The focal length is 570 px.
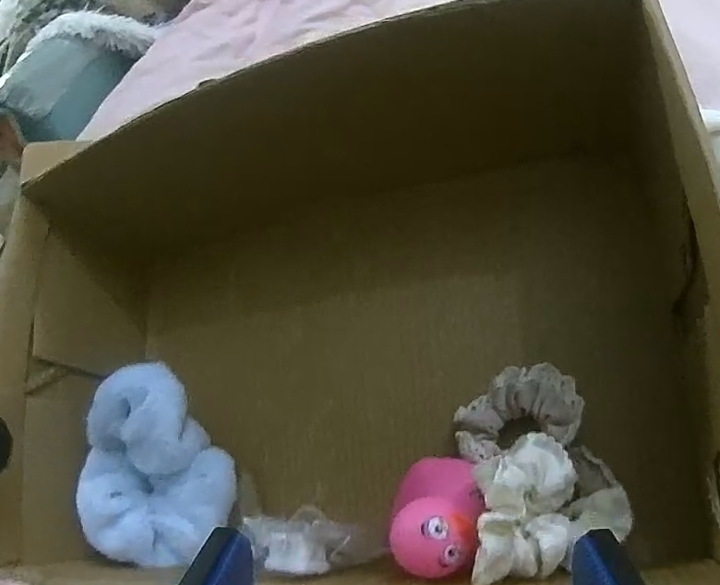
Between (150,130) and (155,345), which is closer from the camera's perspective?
(150,130)

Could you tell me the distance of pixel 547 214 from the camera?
0.773 ft

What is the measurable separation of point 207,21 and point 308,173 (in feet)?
1.883

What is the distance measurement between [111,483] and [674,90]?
260 mm

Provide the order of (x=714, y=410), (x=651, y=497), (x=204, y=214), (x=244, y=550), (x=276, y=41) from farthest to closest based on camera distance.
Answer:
(x=276, y=41)
(x=204, y=214)
(x=651, y=497)
(x=714, y=410)
(x=244, y=550)

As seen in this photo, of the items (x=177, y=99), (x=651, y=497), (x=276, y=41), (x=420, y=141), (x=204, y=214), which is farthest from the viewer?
(x=276, y=41)

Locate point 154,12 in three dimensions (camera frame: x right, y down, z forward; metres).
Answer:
(-0.283, -0.391, 0.675)

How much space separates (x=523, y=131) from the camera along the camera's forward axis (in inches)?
8.78

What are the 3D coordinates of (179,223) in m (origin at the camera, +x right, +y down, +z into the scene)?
(-0.096, -0.039, 0.293)

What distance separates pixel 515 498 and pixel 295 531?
0.086 m

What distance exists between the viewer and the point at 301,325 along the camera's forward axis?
27.0 cm

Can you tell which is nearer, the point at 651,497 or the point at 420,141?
the point at 651,497

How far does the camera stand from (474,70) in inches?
7.50

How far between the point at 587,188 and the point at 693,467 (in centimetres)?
12.5

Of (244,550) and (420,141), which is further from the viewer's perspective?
(420,141)

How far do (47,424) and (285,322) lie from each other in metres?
0.128

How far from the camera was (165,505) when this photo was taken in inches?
8.83

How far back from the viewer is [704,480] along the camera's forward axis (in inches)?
6.22

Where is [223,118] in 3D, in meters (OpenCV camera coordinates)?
(-0.055, -0.071, 0.217)

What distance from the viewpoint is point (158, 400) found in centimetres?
22.0

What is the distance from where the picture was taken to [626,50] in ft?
0.550

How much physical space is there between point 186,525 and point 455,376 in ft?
0.429

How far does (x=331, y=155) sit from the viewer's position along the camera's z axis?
0.802 feet
